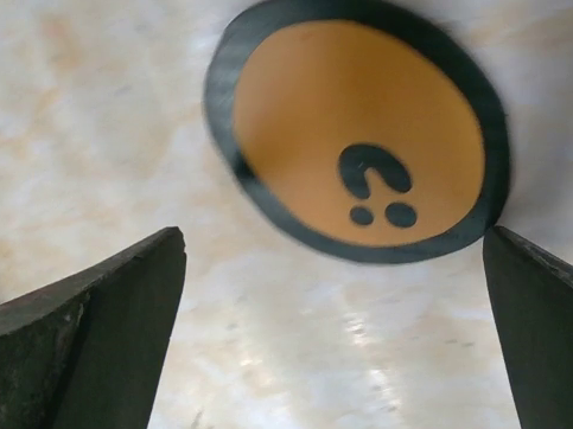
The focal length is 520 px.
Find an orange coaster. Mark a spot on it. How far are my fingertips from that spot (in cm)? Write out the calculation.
Where the fingertips would meet: pixel (334, 235), depth ≈ 14.9 cm
Orange coaster: pixel (352, 104), depth ≈ 14.2 cm
Ahead = object depth - fingertip depth = 14.2 - 14.9 = -0.7 cm
Right of the fingertips ≈ 0.5 cm
Down from the fingertips ≈ -3.7 cm
Total distance = √(ahead² + right² + down²) = √((-0.7)² + 0.5² + (-3.7)²) = 3.8 cm
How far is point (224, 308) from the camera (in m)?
0.199
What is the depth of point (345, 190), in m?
0.156
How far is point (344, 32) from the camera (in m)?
0.133
